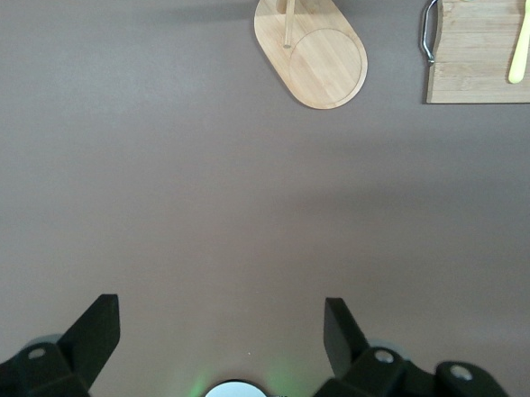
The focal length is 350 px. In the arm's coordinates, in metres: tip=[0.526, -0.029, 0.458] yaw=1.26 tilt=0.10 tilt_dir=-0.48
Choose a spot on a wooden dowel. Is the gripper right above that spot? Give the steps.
Wooden dowel: pixel (290, 7)
Spot straight below the gripper: (242, 172)
Gap right in the image: about 0.066 m
Gap up in the image: about 0.225 m
Image right, in the arm's axes = (cos(yaw), sin(yaw)) = (cos(1.26), sin(1.26)) = (0.306, 0.952)
Image up, in the arm's axes = (-sin(yaw), cos(yaw)) = (-0.952, 0.306)
Move = gap right * image right + gap up * image up = 0.066 * (0.306, 0.952) + 0.225 * (-0.952, 0.306) = (-0.194, 0.132) m
New position = tip + move = (0.526, -0.029) + (-0.194, 0.132) = (0.332, 0.103) m
Length of the move = sqrt((-0.194)^2 + 0.132^2) = 0.235 m
Lined up (within 0.02 m)? 0.235 >= 0.02, so no
